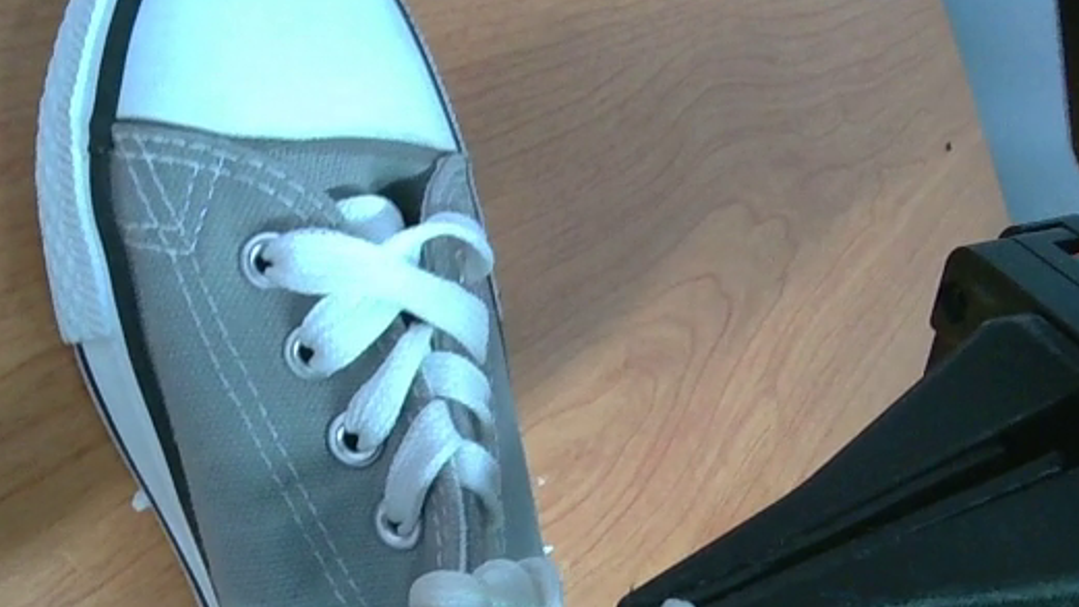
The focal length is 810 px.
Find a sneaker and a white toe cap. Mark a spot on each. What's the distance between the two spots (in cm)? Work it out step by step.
Sneaker: at (270, 257), depth ≈ 12.9 cm
White toe cap: at (270, 34), depth ≈ 13.9 cm
Gap in the image plane ≈ 4.1 cm
Depth gap = 13.9 - 12.9 = 1.0 cm
Straight-line distance = √(gap in the image plane² + depth gap²) = √(4.1² + 1.0²) = 4.2 cm
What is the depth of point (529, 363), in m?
0.229
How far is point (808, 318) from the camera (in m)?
0.341
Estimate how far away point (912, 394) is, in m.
0.124
